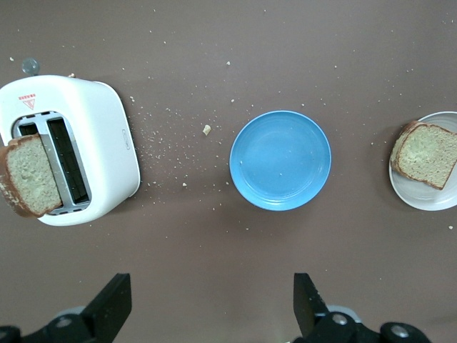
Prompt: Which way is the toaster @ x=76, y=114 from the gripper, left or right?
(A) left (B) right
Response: A

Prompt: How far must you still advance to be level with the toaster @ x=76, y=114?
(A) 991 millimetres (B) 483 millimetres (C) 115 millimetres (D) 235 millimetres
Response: D

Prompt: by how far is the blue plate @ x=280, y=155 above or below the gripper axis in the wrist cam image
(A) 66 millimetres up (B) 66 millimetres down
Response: A

